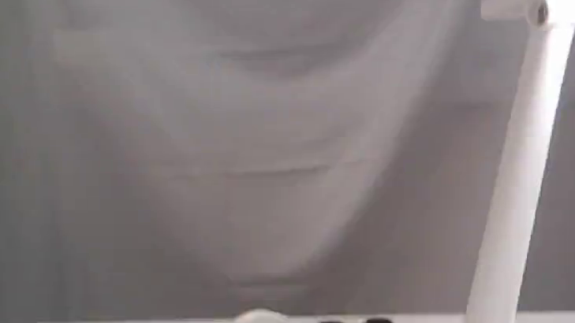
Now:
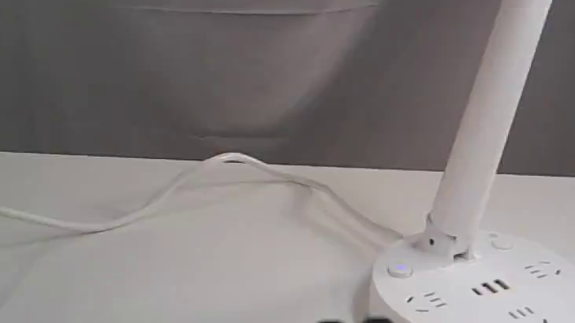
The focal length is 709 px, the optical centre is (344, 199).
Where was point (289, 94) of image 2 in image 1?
[310, 244]
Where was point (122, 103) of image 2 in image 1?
[149, 264]
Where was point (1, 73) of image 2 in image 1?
[34, 244]
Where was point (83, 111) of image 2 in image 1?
[111, 275]
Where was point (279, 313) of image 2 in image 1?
out of view
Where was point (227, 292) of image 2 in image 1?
out of view
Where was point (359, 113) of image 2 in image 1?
[379, 257]
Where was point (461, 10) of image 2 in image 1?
[469, 153]
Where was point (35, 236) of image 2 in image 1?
out of view
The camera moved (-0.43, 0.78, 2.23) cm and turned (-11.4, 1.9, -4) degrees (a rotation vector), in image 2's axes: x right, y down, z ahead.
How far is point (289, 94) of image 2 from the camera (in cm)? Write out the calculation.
Match in image 1: (310, 244)
Lens distortion: small
Without the rotation = (310, 244) rotated by (11.4, -1.9, 4) degrees = (288, 99)
Shift in y = 99 - 94 = 5 px, too small to triangulate
Depth ≈ 150.9 cm
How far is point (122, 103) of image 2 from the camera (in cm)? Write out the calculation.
Match in image 1: (149, 264)
Lens distortion: small
Without the rotation = (149, 264) rotated by (11.4, -1.9, 4) degrees = (124, 108)
Shift in y = 108 - 103 = 5 px, too small to triangulate
Depth ≈ 154.6 cm
